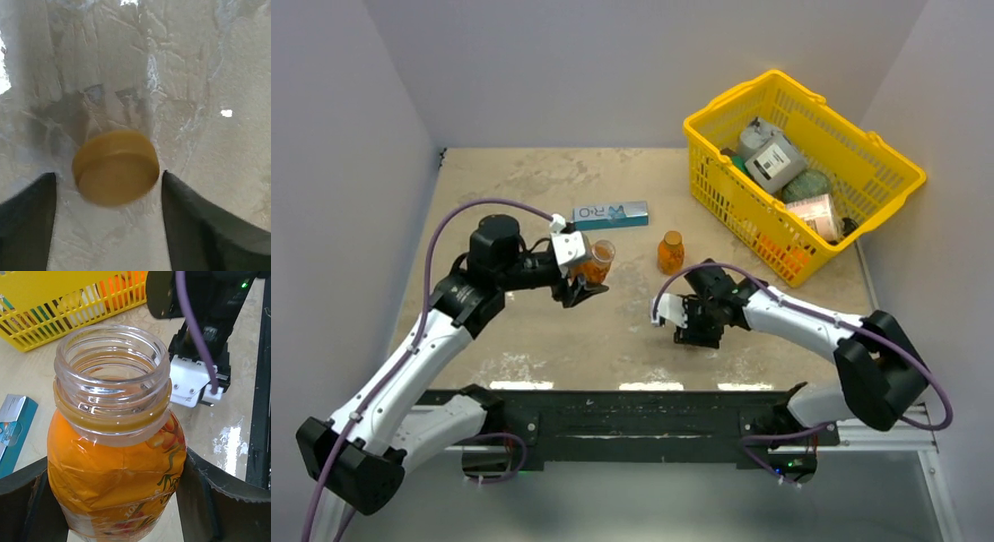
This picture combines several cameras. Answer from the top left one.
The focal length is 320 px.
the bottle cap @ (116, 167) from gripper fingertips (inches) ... 0.5
